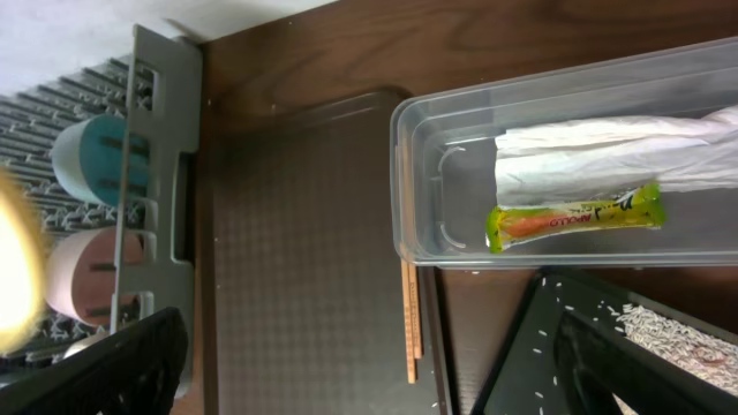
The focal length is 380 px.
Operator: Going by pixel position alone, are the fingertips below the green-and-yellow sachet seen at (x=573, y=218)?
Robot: Yes.
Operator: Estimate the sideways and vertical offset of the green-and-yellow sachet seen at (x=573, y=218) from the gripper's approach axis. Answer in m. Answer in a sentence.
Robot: To center the green-and-yellow sachet seen at (x=573, y=218) on the tool axis, the gripper moves 0.170 meters right and 0.066 meters down.
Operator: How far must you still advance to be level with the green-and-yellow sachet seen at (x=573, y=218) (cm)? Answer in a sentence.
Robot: The axial distance from the jaws to the green-and-yellow sachet seen at (x=573, y=218) is 20.5 centimeters.
